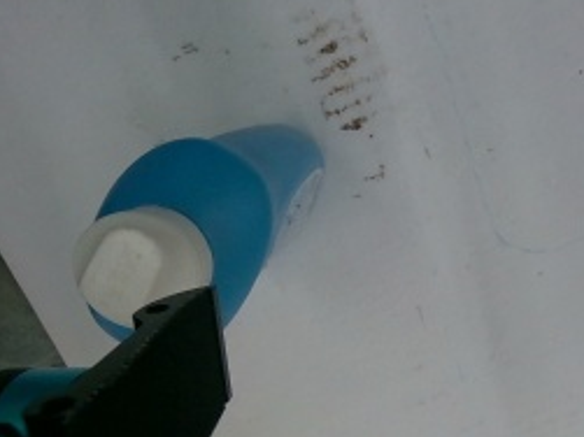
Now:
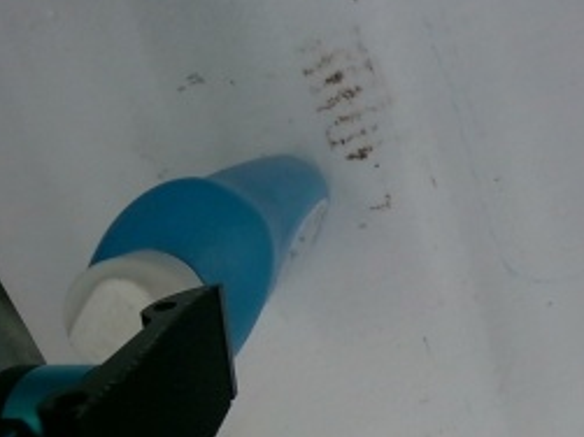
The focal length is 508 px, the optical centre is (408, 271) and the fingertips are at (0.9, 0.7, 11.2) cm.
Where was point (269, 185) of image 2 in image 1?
[266, 151]
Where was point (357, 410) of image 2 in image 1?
[352, 377]
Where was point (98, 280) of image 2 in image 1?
[107, 231]
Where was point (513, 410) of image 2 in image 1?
[504, 377]
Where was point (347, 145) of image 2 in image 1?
[342, 115]
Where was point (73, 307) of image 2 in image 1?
[82, 258]
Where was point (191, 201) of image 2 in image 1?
[194, 160]
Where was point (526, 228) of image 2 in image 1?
[518, 199]
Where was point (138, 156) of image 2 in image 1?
[132, 125]
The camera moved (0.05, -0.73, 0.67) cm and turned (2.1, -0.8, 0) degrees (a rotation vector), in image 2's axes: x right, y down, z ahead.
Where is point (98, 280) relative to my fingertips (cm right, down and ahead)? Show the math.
Same point in image 1: (107, 231)
Lens distortion: small
Corrected for the turn = (107, 231) rotated by (-2.1, 0.8, 0) degrees = (117, 250)
Parallax in y = 250 − 280 = -30 px
Pixels from centre = 250 − 271 = -21 px
Depth = (focal length × move down − pixels from centre × move ahead) ÷ parallax = (508 × (-0.73) − (-21) × 0.67) ÷ (-30) = (-370.84 − (-14.07)) ÷ (-30) = -356.77 ÷ (-30) = 11.9 cm
Right of the camera = (x − centre x) × depth ÷ focal length = (98 − 408) × 11.9 ÷ 508 = -7.3 cm
Down from the camera = (y − centre y) × depth ÷ focal length = (280 − 271) × 11.9 ÷ 508 = 0.2 cm
Offset = (right, down, depth) − fingertips = (-7.3, 0.2, 11.9) − (0.9, 0.7, 11.2) = (-8.2, -0.5, 0.7) cm
Is that point where the fingertips would close? no
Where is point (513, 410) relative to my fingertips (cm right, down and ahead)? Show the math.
Same point in image 1: (504, 377)
Lens distortion: small
Corrected for the turn = (504, 377) rotated by (-2.1, 0.8, 0) degrees = (512, 397)
Parallax in y = 397 − 410 = -13 px
Pixels from centre = 397 − 271 = 126 px
Depth = (focal length × move down − pixels from centre × move ahead) ÷ parallax = (508 × (-0.73) − 126 × 0.67) ÷ (-13) = (-370.84 − 84.42) ÷ (-13) = -455.26 ÷ (-13) = 35.0 cm
Right of the camera = (x − centre x) × depth ÷ focal length = (513 − 408) × 35.0 ÷ 508 = 7.2 cm
Down from the camera = (y − centre y) × depth ÷ focal length = (410 − 271) × 35.0 ÷ 508 = 9.6 cm
Offset = (right, down, depth) − fingertips = (7.2, 9.6, 35.0) − (0.9, 0.7, 11.2) = (6.3, 8.9, 23.8) cm
Is that point where the fingertips would close? no
